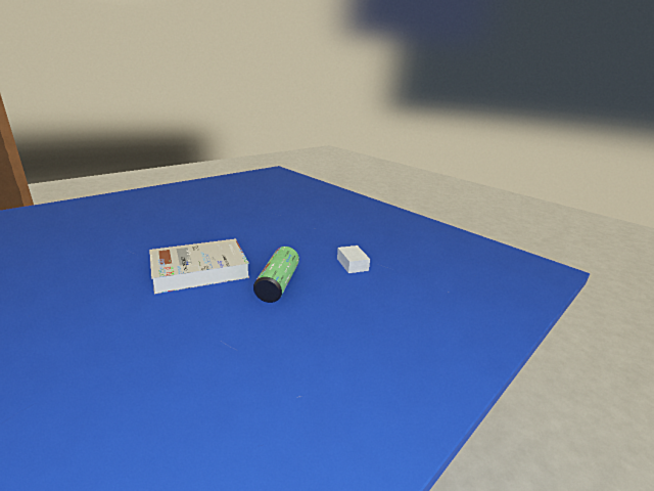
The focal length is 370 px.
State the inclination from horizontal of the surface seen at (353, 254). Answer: Approx. 1 deg
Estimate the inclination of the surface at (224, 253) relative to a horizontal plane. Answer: Approx. 0 deg
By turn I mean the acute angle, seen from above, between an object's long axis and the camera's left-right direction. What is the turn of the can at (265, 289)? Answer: Approx. 80 deg
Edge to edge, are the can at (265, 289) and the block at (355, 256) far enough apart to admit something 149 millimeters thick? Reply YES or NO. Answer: NO
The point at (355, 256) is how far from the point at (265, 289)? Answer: Approx. 225 millimeters
